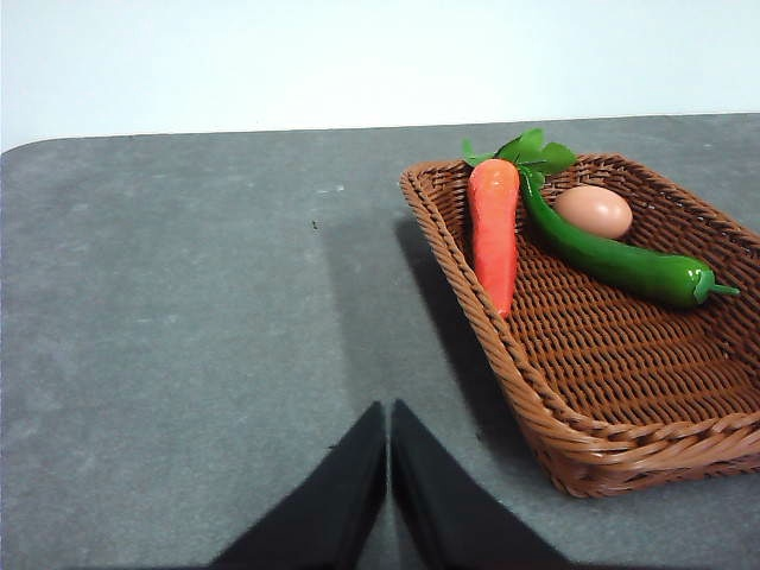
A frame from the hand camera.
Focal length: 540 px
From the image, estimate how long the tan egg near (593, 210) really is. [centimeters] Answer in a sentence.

In real life, the tan egg near (593, 210) is about 5.7 cm long.

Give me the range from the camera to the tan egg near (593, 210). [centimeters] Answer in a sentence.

The camera depth at the tan egg near (593, 210) is 40.4 cm.

